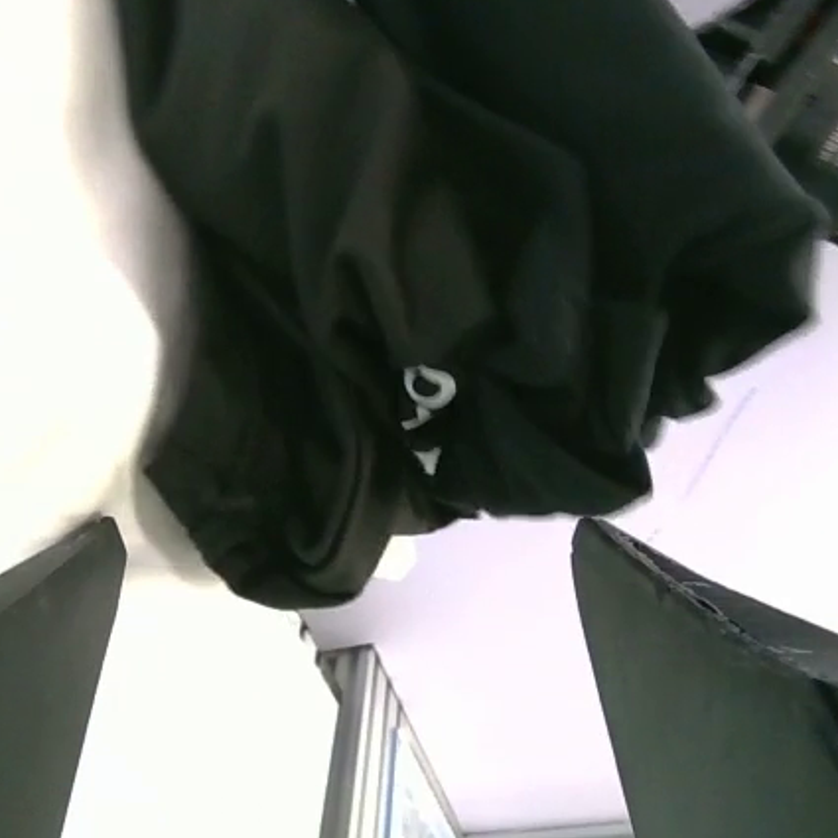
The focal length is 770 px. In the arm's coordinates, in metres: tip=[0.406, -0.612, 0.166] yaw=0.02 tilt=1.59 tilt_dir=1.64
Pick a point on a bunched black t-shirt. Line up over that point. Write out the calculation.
Bunched black t-shirt: pixel (505, 263)
Where the gripper would land: (285, 544)
Error right in the image ≈ -0.028 m, ignoring height (the point only appears right of the landing spot because of the viewpoint)
Error up in the image ≈ 0.029 m
Image right, in the arm's axes = (cos(yaw), sin(yaw)) = (cos(0.02), sin(0.02)) = (1.000, 0.020)
Image up, in the arm's axes = (-sin(yaw), cos(yaw)) = (-0.020, 1.000)
Move = error right × image right + error up × image up = -0.028 × (1.000, 0.020) + 0.029 × (-0.020, 1.000) = (-0.029, 0.028) m
Goal = tip + move = (0.406, -0.612) + (-0.029, 0.028) = (0.377, -0.584) m
Distance to move = √((-0.029)² + 0.028²) = 0.040 m
Already lined up (within 0.02 m)? 0.040 ≥ 0.02, so no
